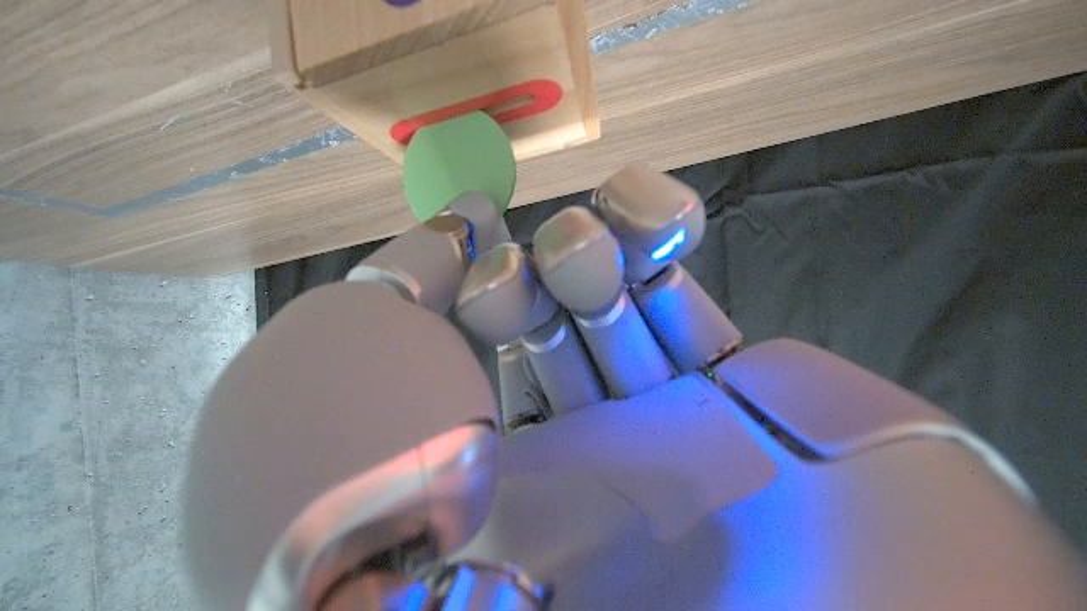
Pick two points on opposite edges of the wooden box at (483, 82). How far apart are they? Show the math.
Real size ~ 10.2 cm
Edge pixels: (282, 82), (593, 82)
Apparent size = 593 - 282 = 311 px
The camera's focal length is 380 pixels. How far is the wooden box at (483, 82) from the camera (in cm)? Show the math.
Distance from the camera = focal length * real size / apparent size = 380 * 10.2 / 311 = 12.5 cm
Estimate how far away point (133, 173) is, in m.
0.312
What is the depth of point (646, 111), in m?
0.338
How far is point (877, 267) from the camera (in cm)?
46.3
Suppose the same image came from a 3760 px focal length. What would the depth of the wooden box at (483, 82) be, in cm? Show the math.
Distance from the camera = focal length * real size / apparent size = 3760 * 10.2 / 311 = 123.3 cm
